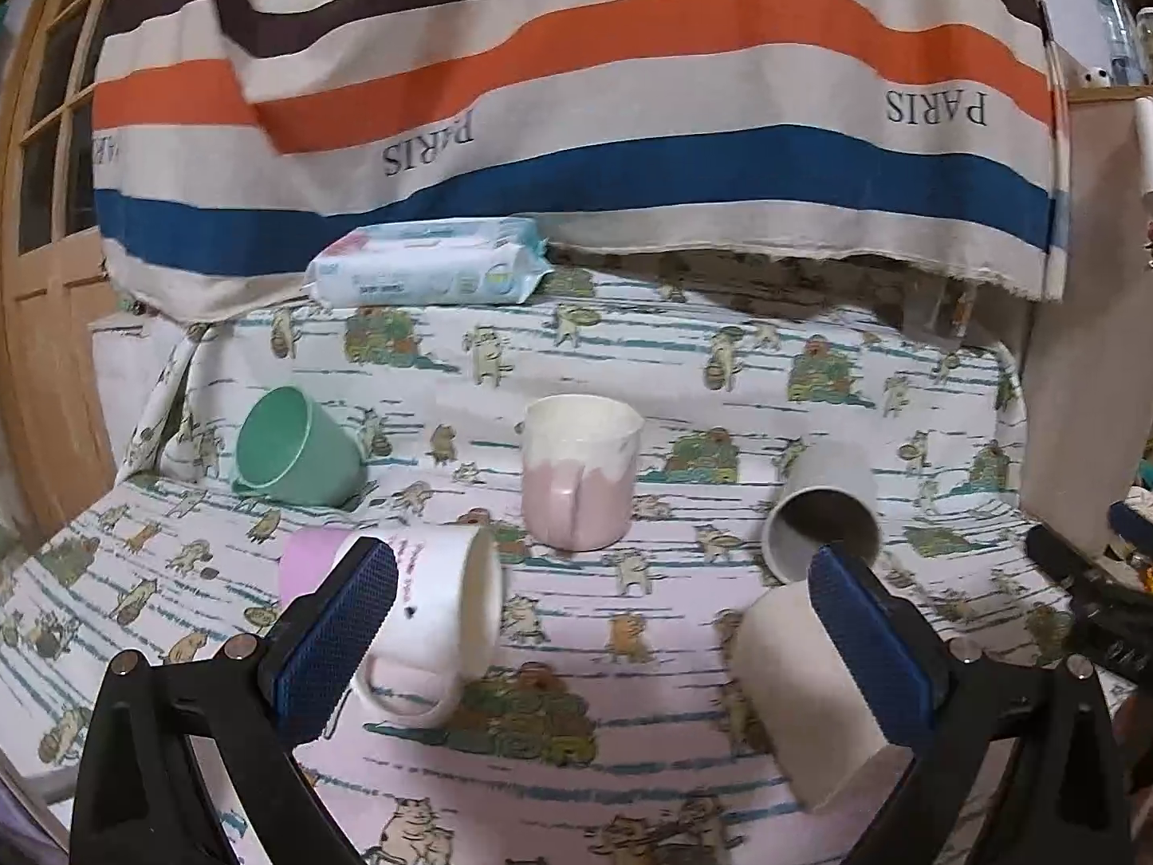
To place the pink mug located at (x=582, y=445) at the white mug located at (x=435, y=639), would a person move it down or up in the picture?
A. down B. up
A. down
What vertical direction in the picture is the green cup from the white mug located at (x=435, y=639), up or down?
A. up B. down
A. up
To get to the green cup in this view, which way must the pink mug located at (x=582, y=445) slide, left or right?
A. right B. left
B. left
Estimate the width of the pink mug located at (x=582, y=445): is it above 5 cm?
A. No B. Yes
B. Yes
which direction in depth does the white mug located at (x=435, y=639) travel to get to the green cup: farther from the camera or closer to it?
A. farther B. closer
A. farther
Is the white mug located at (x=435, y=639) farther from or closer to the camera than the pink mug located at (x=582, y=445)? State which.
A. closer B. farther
A. closer
